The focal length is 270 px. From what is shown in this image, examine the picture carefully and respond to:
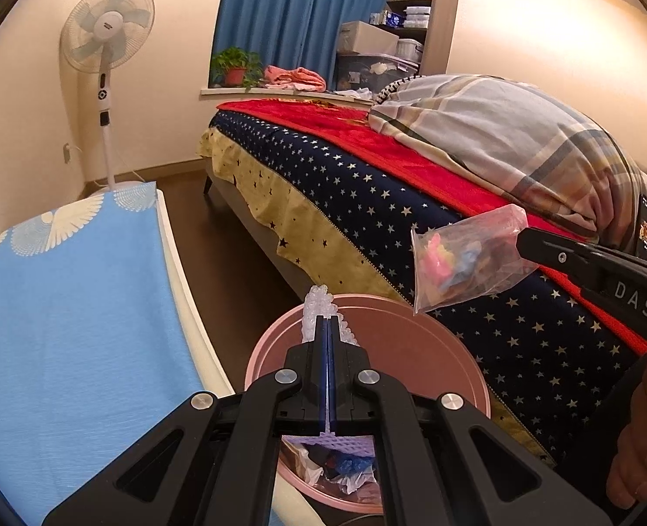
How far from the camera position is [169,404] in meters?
0.174

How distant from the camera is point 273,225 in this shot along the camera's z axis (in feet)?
1.947

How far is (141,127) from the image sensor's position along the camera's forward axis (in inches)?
41.91

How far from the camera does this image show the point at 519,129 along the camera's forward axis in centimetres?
27.4

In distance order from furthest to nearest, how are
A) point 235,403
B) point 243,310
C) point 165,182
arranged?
1. point 165,182
2. point 243,310
3. point 235,403

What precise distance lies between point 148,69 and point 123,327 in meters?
1.433

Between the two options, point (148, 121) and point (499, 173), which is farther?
point (148, 121)

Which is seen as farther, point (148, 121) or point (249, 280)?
point (148, 121)

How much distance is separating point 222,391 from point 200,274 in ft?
2.360

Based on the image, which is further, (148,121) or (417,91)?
(148,121)

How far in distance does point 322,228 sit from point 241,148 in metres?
0.406

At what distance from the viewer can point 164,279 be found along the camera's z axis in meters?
0.271

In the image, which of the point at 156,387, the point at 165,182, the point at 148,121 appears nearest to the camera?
the point at 156,387

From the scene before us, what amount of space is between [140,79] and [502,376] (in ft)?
5.594

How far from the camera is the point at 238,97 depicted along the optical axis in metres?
1.315

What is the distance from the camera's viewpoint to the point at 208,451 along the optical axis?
0.173ft

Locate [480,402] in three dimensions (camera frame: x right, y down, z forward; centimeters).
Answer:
(16.7, 15.0, 22.3)

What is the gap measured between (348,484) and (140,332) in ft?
1.142

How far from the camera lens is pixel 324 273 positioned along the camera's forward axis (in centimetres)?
45.8

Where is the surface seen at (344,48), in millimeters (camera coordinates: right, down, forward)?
(181, -1922, 1845)

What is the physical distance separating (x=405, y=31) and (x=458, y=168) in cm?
264.1

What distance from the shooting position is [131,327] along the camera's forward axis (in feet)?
0.729

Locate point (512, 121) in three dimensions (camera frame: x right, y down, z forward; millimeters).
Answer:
(279, -208, 282)
